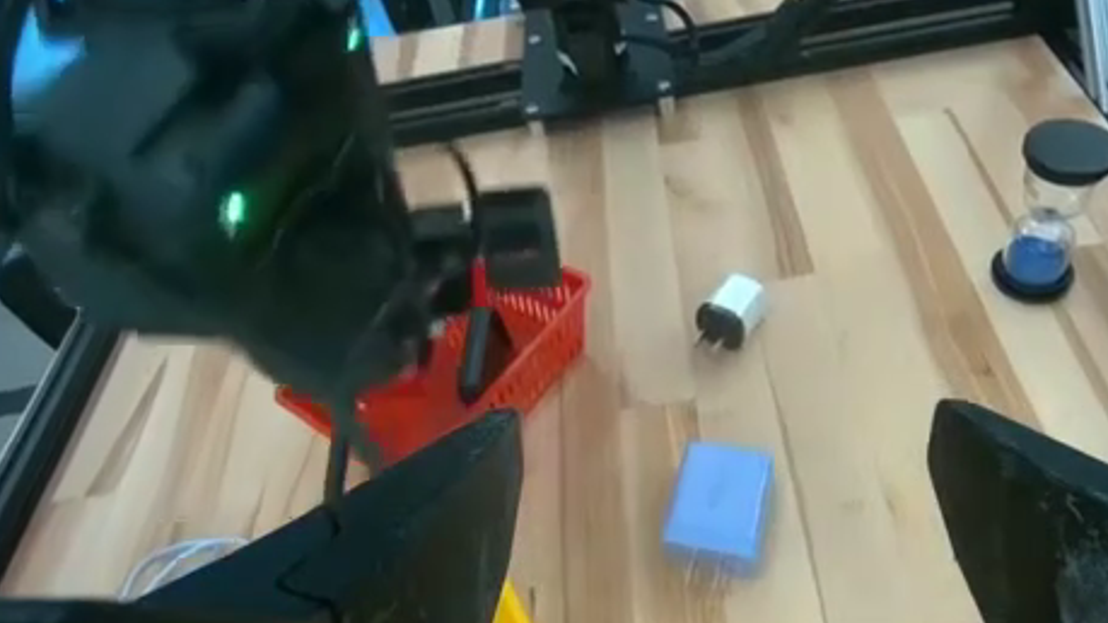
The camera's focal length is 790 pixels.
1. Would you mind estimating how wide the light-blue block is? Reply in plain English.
From the image, the width of the light-blue block is estimated at 2 inches.
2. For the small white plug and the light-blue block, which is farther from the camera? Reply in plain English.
Of the small white plug and the light-blue block, the camera is farther from the small white plug.
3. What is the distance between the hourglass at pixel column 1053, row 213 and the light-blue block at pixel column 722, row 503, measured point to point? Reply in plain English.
distance from the hourglass to the light-blue block is roughly 9 inches
